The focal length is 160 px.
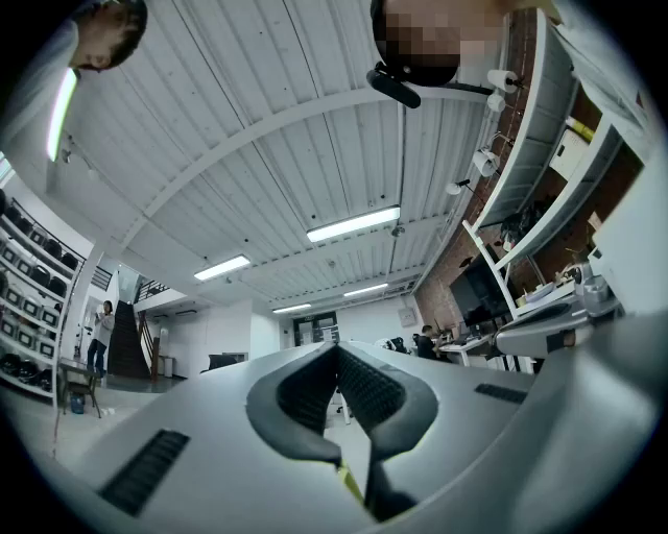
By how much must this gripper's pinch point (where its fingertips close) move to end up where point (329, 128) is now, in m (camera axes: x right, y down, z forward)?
(-0.058, -1.328, 1.078)

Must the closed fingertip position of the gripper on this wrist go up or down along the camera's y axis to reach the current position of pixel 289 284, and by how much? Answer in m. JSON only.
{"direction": "down", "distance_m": 0.387}

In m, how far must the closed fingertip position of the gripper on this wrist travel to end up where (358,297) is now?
5.284

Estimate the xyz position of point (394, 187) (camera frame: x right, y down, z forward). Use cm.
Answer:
(76.7, -102.8, 185.2)

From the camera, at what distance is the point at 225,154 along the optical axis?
41.46 inches

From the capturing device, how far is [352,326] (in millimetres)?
5342

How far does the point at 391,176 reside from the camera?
1.715m

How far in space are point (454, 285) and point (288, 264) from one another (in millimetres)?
2809

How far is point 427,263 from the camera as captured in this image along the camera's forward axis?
3660 millimetres

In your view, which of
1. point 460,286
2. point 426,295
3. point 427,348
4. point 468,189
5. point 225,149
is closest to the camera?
point 225,149

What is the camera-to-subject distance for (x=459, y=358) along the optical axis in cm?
243.5

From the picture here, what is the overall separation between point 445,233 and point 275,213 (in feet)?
9.357

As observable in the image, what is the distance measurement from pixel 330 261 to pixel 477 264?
2.481m

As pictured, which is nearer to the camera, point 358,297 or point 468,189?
point 468,189

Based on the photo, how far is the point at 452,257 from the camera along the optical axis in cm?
270.6

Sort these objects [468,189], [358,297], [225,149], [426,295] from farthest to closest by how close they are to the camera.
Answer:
[358,297], [426,295], [468,189], [225,149]

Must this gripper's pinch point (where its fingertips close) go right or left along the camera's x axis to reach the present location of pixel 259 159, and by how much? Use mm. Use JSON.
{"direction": "left", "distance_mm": 753}

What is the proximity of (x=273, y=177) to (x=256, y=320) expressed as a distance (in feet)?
12.036

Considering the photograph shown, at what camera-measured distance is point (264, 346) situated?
3.890 metres

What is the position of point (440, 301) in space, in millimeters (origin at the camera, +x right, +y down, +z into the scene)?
(2669, 895, 3494)

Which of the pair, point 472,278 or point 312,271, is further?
point 312,271

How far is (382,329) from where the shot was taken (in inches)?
203.60

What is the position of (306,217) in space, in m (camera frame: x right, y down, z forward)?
(-0.391, -0.677, 2.107)

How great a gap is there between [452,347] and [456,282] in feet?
3.405

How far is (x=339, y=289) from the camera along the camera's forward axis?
4.350 meters

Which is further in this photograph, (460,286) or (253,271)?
(253,271)

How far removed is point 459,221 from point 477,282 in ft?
3.817
